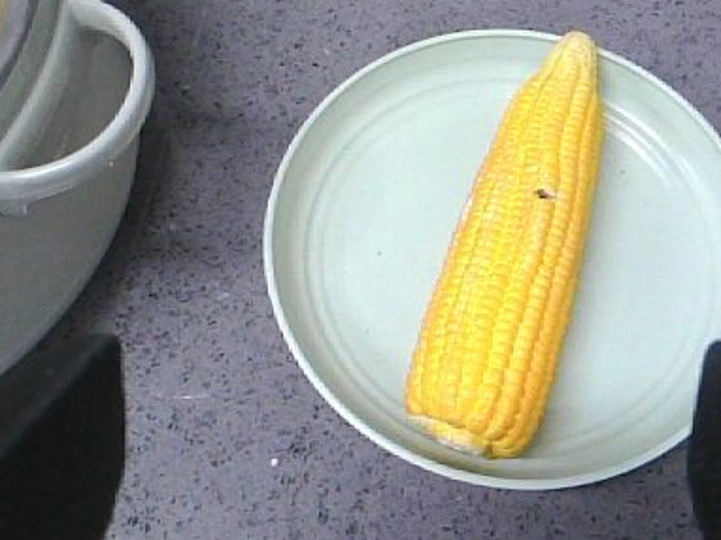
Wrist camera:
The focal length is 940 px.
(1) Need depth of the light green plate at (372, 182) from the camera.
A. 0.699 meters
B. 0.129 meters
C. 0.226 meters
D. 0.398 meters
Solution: D
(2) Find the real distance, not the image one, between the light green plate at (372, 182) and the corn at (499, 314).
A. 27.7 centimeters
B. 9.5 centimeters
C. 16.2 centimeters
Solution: B
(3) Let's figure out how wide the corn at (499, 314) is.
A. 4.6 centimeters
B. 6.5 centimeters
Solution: A
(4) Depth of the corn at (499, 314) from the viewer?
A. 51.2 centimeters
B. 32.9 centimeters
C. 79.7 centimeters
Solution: B
